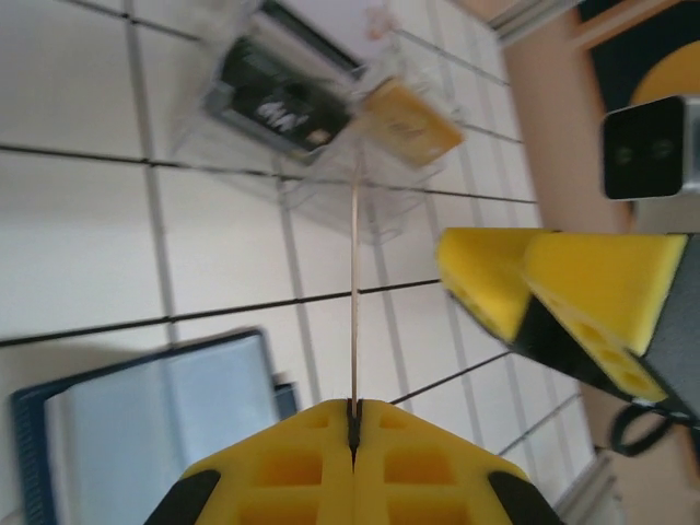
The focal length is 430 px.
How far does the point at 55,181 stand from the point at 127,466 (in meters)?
0.158

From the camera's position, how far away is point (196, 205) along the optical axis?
0.289 meters

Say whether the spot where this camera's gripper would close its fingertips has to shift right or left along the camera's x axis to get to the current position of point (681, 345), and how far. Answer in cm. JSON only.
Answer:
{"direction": "right", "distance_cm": 9.1}

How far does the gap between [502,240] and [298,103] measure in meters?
0.167

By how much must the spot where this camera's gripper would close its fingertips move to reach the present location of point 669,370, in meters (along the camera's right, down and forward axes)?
(0.088, -0.005, 0.025)

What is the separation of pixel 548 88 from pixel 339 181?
529 mm

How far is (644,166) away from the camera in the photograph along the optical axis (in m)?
0.189

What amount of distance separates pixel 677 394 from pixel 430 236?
1.156ft

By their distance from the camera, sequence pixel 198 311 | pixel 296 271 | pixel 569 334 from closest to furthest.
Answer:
pixel 569 334, pixel 198 311, pixel 296 271

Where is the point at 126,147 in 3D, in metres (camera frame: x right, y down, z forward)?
(-0.136, -0.073, 0.264)

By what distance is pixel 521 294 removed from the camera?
0.663 ft

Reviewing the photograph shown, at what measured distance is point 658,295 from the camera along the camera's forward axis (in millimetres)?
115

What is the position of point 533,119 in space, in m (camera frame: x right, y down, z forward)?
(0.319, -0.250, 0.740)

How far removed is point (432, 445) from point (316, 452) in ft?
0.062

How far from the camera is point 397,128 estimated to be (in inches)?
13.33

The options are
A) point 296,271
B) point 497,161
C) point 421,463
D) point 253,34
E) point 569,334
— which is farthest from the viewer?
point 497,161

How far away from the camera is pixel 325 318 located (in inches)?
13.58

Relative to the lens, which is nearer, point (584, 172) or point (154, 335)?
point (154, 335)

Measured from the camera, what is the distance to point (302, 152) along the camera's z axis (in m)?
0.317

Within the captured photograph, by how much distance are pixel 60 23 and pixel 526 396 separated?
57.6 cm

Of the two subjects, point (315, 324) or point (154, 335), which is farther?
point (315, 324)

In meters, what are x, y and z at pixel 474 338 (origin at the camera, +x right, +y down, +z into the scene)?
(0.142, 0.082, 0.485)

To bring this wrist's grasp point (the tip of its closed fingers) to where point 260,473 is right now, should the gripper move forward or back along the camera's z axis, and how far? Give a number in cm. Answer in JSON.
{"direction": "back", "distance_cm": 2.5}

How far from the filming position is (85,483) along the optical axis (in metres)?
0.214

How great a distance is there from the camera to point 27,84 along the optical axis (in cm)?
23.5

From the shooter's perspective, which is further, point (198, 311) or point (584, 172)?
point (584, 172)

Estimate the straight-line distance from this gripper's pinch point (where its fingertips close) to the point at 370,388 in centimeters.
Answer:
27.8
